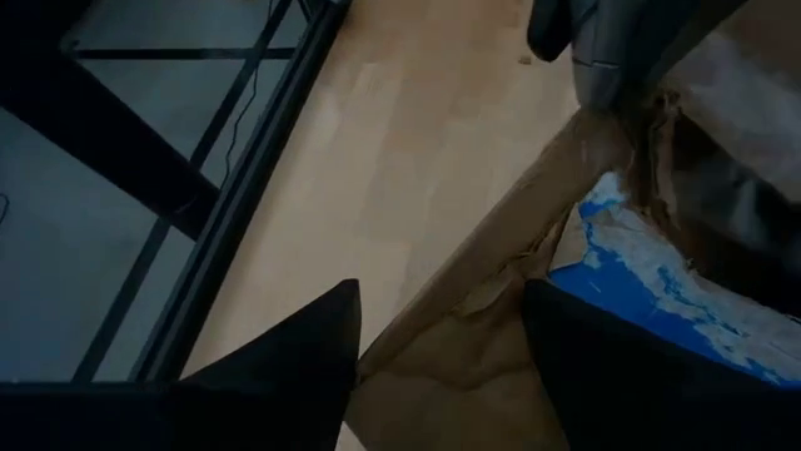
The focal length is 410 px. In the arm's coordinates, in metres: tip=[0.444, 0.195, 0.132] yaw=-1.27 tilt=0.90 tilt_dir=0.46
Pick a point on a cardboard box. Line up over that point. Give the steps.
Cardboard box: at (502, 312)
Where the gripper would land: (441, 300)
Error right in the picture ≈ 0.016 m
Error up in the picture ≈ -0.004 m
Picture right, in the arm's axes = (cos(yaw), sin(yaw)) = (cos(-1.27), sin(-1.27)) = (0.296, -0.955)
Picture up, in the arm's axes = (-sin(yaw), cos(yaw)) = (0.955, 0.296)
Move = error right × picture right + error up × picture up = 0.016 × (0.296, -0.955) + (-0.004) × (0.955, 0.296) = (0.001, -0.016) m
New position = tip + move = (0.444, 0.195) + (0.001, -0.016) = (0.445, 0.179) m
Distance to move = √(0.001² + (-0.016)²) = 0.016 m
Lined up before moving (within 0.02 m)? 0.016 < 0.02, so yes
